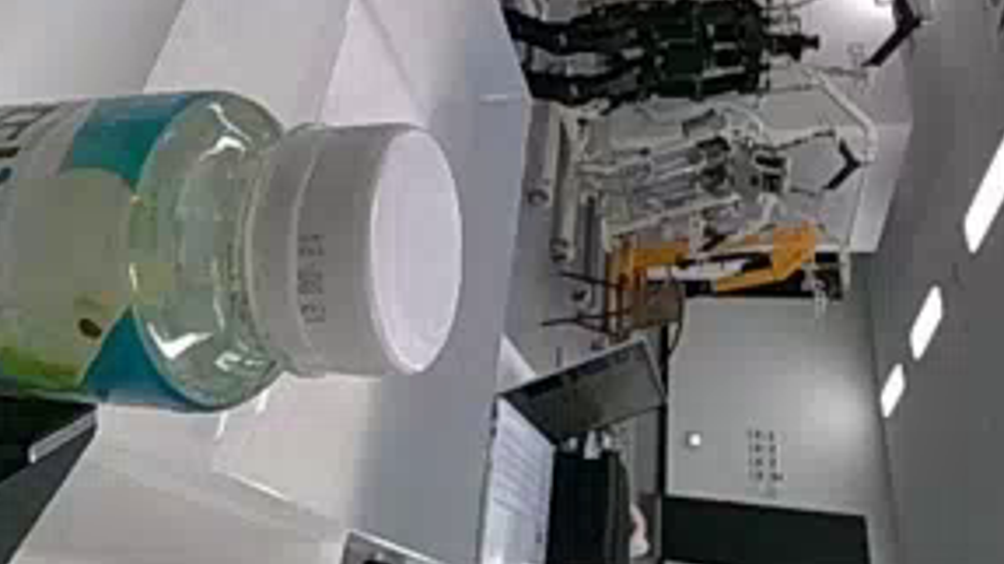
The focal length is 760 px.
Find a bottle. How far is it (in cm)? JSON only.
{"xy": [138, 250], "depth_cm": 10.9}
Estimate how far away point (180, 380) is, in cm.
11.5
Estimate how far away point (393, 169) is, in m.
0.11
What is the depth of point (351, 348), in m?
0.11
